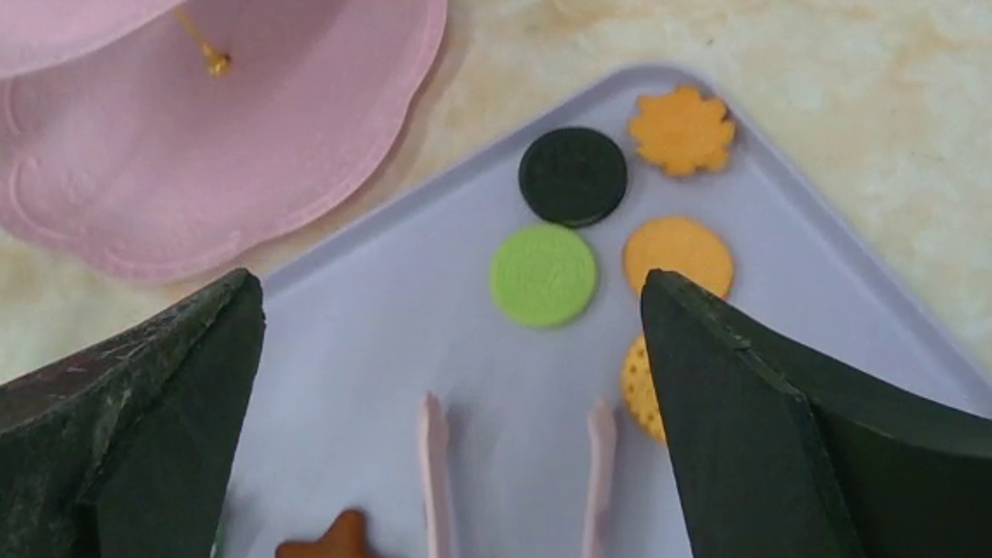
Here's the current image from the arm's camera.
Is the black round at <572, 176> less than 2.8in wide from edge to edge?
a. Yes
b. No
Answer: a.
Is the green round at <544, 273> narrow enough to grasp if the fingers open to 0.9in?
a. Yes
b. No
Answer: b.
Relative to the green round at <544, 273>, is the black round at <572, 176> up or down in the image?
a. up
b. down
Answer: a.
